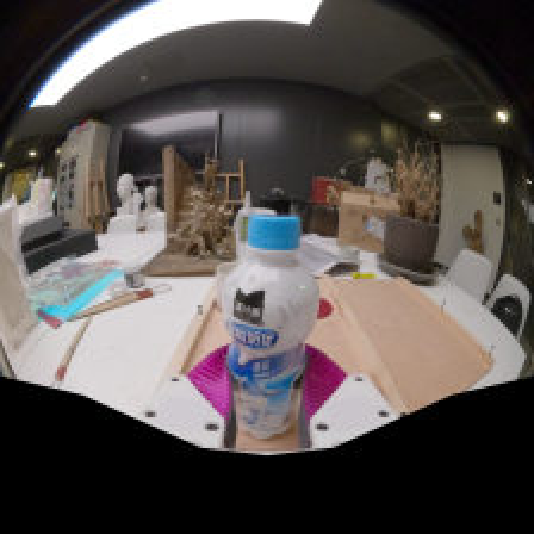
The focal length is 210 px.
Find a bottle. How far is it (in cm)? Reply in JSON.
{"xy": [272, 323], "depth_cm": 9.0}
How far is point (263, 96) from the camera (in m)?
2.06
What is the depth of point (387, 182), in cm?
208.7
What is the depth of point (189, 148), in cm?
215.7
